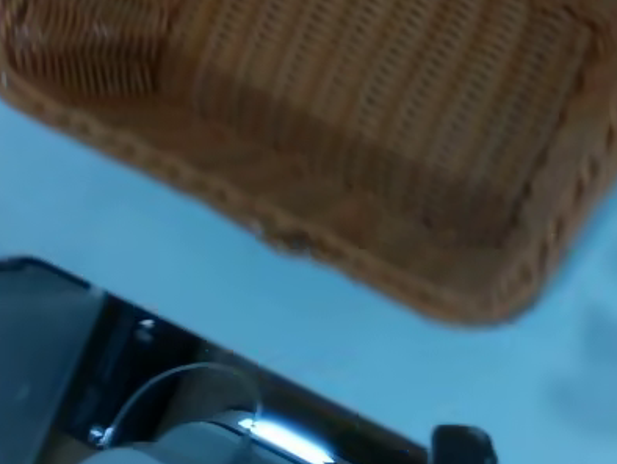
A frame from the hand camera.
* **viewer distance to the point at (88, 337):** 1346 mm
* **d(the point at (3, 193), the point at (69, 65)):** 131 mm
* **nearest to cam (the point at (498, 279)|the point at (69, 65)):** the point at (498, 279)
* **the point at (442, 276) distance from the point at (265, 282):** 170 mm
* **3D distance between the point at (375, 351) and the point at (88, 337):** 866 mm
